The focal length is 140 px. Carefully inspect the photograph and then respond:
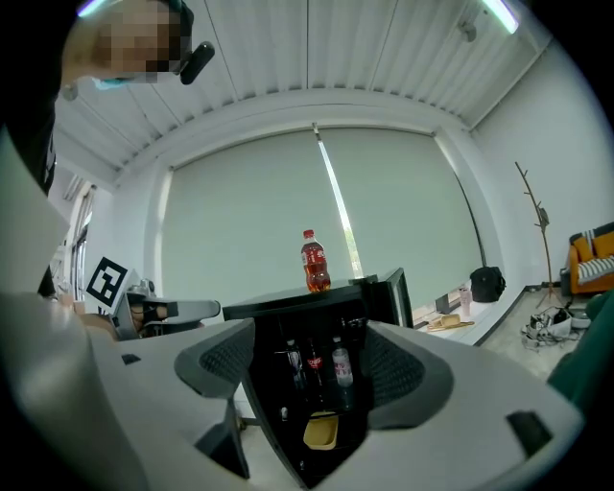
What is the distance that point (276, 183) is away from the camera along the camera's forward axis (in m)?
1.191

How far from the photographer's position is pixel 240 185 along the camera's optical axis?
3.898ft

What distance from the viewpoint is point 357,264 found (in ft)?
3.517

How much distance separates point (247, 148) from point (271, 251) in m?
1.130

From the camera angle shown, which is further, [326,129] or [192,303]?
[326,129]

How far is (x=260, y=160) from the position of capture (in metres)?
1.238

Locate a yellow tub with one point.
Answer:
(321, 432)

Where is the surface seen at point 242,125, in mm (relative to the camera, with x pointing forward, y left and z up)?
(1163, 667, 1267)

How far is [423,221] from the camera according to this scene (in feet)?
3.792

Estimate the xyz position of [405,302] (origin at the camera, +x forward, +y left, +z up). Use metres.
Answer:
(0.496, -0.395, -0.222)

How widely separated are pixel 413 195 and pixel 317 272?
1.467 meters

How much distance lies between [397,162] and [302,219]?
122.4 cm

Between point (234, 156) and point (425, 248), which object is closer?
point (425, 248)

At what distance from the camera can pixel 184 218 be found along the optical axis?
44.64 inches

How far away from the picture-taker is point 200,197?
1.171m

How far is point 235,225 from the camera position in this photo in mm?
1121

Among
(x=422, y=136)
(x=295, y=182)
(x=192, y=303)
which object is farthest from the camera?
(x=422, y=136)

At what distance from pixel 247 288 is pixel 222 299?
0.783ft
